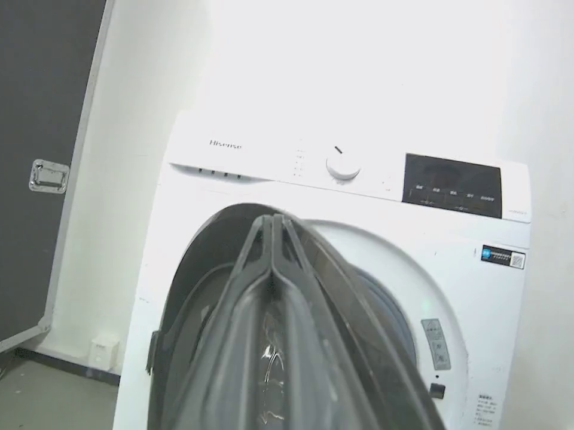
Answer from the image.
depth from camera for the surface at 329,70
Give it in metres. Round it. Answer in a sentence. The range from the camera to the surface at 329,70 is 0.96 m.
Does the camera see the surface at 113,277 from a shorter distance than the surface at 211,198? No.
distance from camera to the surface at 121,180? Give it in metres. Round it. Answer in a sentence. In camera coordinates, the surface at 121,180 has a depth of 1.04 m.
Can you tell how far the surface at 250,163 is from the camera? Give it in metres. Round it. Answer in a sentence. The camera is separated from the surface at 250,163 by 0.47 m.
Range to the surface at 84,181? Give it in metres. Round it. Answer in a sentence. Seen from the camera, the surface at 84,181 lies at a depth of 1.05 m.
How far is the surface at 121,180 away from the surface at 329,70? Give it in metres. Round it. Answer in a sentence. Between the surface at 121,180 and the surface at 329,70, the distance is 0.83 m.
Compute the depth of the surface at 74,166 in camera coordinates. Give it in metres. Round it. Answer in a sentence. From the lens, the surface at 74,166 is about 1.04 m away.
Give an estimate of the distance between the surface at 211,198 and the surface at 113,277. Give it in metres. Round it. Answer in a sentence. The surface at 113,277 lies at a distance from the surface at 211,198 of about 0.80 m.
